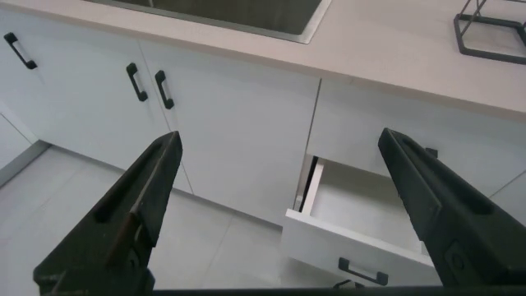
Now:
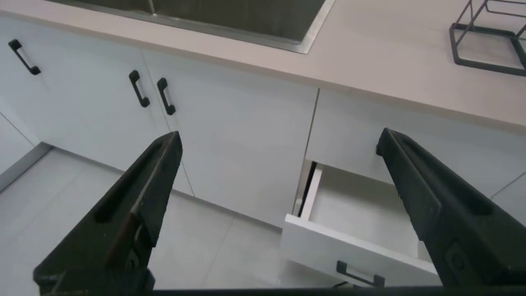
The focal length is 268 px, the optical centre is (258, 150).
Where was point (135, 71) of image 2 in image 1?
[132, 64]
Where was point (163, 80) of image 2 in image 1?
[161, 72]
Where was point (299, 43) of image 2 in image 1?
[300, 34]
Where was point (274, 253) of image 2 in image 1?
[274, 252]
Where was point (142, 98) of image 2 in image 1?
[140, 92]
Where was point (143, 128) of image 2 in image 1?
[141, 124]
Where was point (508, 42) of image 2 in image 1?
[514, 32]
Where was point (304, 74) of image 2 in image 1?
[306, 63]
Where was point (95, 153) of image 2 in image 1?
[93, 150]
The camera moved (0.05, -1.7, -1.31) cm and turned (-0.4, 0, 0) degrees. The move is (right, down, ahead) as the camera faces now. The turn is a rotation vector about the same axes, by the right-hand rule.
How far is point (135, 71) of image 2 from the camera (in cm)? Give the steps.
Match in image 1: (132, 64)
Lens distortion: small
Without the rotation = (132, 64) rotated by (0.4, 0, 0) degrees = (132, 62)
Shift in y = 62 - 71 = -9 px, too small to triangulate
Depth by eye ~ 59.9 cm
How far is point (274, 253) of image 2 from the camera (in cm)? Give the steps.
Match in image 1: (274, 252)
Lens distortion: small
Without the rotation = (274, 252) rotated by (0.4, 0, 0) degrees = (274, 250)
Shift in y = 250 - 253 = -3 px, too small to triangulate
Depth by eye ~ 99.0 cm
